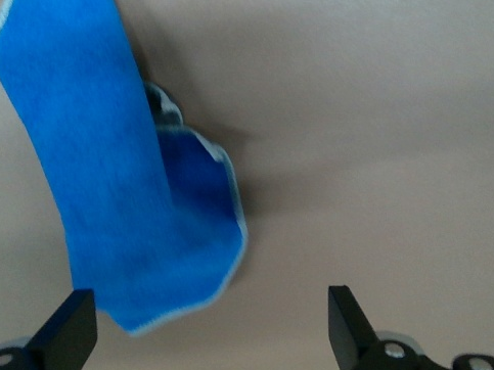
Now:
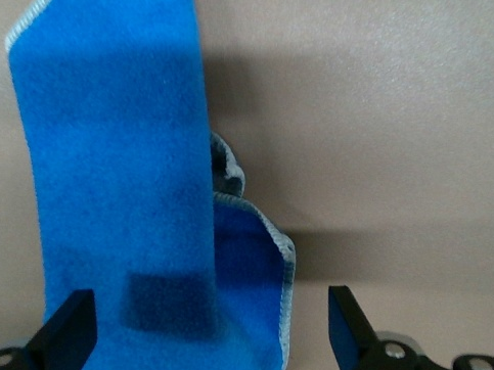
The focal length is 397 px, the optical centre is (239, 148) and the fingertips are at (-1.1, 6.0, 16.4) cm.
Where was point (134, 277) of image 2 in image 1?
[113, 190]
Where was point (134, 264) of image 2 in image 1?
[111, 182]
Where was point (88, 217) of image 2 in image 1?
[75, 160]
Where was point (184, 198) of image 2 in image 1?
[132, 131]
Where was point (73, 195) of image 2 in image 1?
[61, 149]
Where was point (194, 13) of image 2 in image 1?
out of view
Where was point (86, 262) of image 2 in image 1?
[83, 193]
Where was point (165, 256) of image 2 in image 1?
[128, 171]
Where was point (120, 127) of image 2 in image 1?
[80, 93]
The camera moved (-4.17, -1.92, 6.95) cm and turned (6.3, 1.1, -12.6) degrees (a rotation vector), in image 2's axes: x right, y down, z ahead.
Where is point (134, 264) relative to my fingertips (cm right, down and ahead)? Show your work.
In image 1: (111, 182)
Lens distortion: small
With the camera's turn undone = (111, 182) rotated by (-6.3, -1.1, 12.6) degrees = (92, 196)
Parallax in y = 196 − 264 = -68 px
Pixels from centre = 196 − 148 = 48 px
Depth = (focal length × move down − pixels from centre × move ahead) / parallax = (397 × (-1.92) − 48 × 6.95) / (-68) = (-762.24 − 333.6) / (-68) = -1095.84 / (-68) = 16.1 cm
Right of the camera = (x − centre x) × depth / focal length = (134 − 239) × 16.1 / 397 = -4.3 cm
Down from the camera = (y − centre y) × depth / focal length = (264 − 148) × 16.1 / 397 = 4.7 cm
Offset = (right, down, depth) − fingertips = (-4.3, 4.7, 16.1) − (-1.1, 6.0, 16.4) = (-3.2, -1.3, -0.3) cm
Between the fingers? maybe
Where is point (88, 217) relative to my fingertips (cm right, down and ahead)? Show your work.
In image 1: (75, 160)
Lens distortion: small
With the camera's turn undone = (75, 160) rotated by (-6.3, -1.1, 12.6) degrees = (62, 166)
Parallax in y = 166 − 217 = -51 px
Pixels from centre = 166 − 148 = 18 px
Depth = (focal length × move down − pixels from centre × move ahead) / parallax = (397 × (-1.92) − 18 × 6.95) / (-51) = (-762.24 − 125.1) / (-51) = -887.34 / (-51) = 17.4 cm
Right of the camera = (x − centre x) × depth / focal length = (88 − 239) × 17.4 / 397 = -6.6 cm
Down from the camera = (y − centre y) × depth / focal length = (217 − 148) × 17.4 / 397 = 3.0 cm
Offset = (right, down, depth) − fingertips = (-6.6, 3.0, 17.4) − (-1.1, 6.0, 16.4) = (-5.5, -3.0, 1.0) cm
Between the fingers? no
